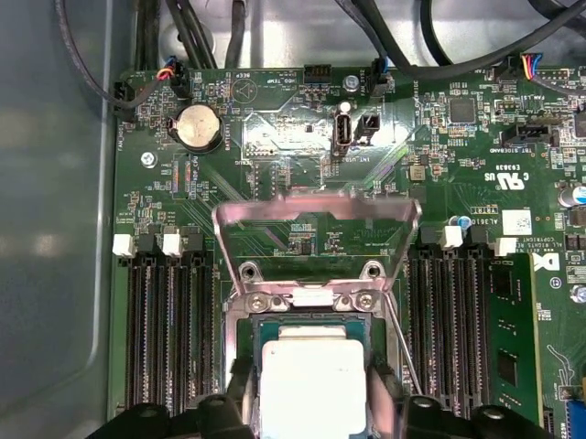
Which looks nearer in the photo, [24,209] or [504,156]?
[24,209]

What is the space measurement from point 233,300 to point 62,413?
7.5cm

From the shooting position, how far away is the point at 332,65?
18.7 centimetres

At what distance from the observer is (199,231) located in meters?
0.165

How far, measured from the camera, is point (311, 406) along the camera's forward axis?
15.1 cm

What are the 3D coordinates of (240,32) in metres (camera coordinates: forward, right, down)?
(0.189, -0.027, -0.100)

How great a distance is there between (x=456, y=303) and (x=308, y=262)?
67 millimetres

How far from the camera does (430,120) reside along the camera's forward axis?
169 mm

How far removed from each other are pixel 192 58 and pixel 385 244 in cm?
13.3

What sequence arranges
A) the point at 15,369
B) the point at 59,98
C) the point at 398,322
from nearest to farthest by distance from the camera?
the point at 15,369 → the point at 59,98 → the point at 398,322

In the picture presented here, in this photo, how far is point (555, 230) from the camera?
164mm

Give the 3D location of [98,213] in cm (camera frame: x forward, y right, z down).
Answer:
(15.9, -8.5, -0.4)

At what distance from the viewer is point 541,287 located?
6.37 inches

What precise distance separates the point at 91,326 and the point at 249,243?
2.96 inches

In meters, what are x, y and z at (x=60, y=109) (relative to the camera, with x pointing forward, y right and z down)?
(0.135, -0.086, -0.043)

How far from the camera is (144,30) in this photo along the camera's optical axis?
0.623 feet

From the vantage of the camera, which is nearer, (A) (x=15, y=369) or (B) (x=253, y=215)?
(A) (x=15, y=369)

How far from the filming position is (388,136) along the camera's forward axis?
169 mm

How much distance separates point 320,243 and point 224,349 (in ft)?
0.206

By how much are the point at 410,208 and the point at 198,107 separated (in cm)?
10.7

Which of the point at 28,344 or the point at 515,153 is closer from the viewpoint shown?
the point at 28,344

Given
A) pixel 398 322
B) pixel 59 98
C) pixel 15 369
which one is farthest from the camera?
pixel 398 322

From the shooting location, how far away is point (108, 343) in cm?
16.0
